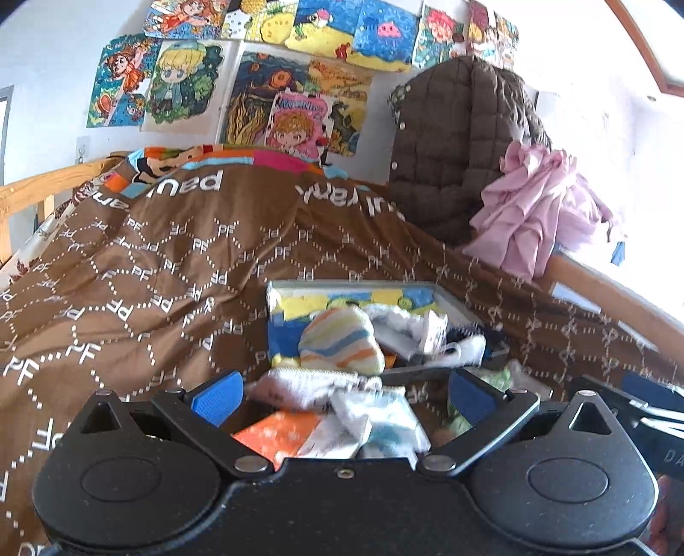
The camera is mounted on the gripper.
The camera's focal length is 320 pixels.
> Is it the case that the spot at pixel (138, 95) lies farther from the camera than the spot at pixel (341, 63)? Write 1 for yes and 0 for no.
0
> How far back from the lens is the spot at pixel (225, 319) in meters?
It's about 0.454 meters away.
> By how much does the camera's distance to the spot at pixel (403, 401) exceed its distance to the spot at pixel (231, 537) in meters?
I'd say 0.256 meters.
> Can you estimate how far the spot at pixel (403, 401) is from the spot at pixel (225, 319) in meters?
About 0.291 meters, straight-line.
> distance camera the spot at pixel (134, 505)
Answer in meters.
0.039 meters, roughly.
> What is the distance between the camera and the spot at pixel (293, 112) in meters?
1.036 meters from the camera.
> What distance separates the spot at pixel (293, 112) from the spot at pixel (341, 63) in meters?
I get 0.282 meters.
